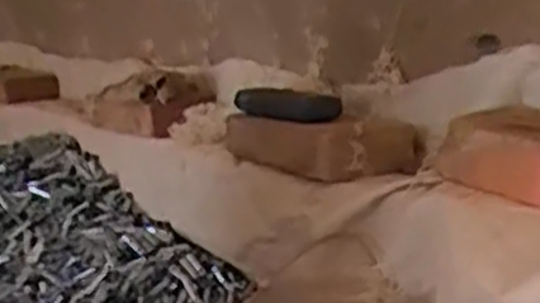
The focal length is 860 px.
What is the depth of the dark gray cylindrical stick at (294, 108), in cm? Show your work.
Edges: (234, 98), (342, 112)
True size ≈ 13.5 cm
Size in the image = √((342 - 234)² + (112 - 98)²) = 109 px
Distance from the camera = focal length × true size / size in the image = 860 × 13.5 / 109 = 106.5 cm
